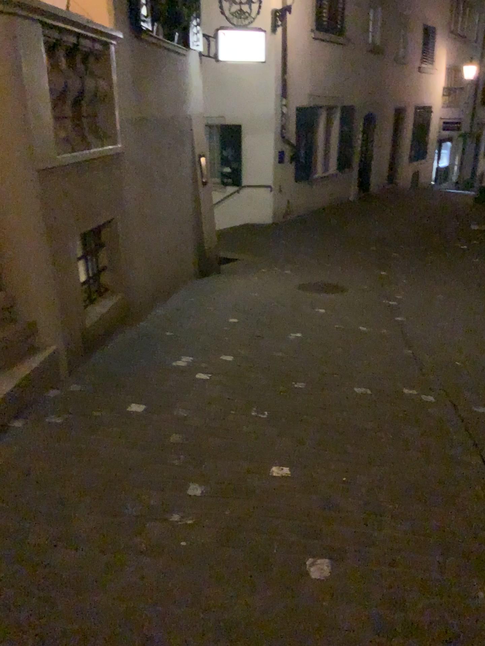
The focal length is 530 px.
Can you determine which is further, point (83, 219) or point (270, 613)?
point (83, 219)

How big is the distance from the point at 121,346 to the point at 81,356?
0.42 meters

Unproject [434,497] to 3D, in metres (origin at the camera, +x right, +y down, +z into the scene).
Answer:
(0.89, 0.84, 2.47)

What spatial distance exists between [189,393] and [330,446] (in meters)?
1.03

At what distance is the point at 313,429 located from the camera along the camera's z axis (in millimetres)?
3102

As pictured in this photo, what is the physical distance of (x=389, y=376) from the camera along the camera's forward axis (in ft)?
13.1

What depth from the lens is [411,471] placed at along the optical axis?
2.68m

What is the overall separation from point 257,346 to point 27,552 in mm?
2779

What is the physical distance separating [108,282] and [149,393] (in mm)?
1613

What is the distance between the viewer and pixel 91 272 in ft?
14.8

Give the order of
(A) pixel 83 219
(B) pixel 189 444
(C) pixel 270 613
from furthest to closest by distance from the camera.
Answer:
1. (A) pixel 83 219
2. (B) pixel 189 444
3. (C) pixel 270 613

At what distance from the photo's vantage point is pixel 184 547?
2053mm

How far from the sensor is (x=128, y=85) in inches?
185

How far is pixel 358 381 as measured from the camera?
387 centimetres

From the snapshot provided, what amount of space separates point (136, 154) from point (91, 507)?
3570 millimetres

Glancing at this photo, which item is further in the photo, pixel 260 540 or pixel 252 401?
pixel 252 401

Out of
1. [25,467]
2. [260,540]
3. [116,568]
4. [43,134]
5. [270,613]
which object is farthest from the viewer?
[43,134]

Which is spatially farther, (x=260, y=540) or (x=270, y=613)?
(x=260, y=540)

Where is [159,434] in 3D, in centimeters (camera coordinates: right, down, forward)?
(-45, 65, 294)

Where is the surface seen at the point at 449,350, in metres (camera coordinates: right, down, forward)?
(1.79, 0.30, 4.59)

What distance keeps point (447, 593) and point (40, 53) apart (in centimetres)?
342

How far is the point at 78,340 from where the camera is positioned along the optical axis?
394 centimetres

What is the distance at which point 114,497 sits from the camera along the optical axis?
235 centimetres
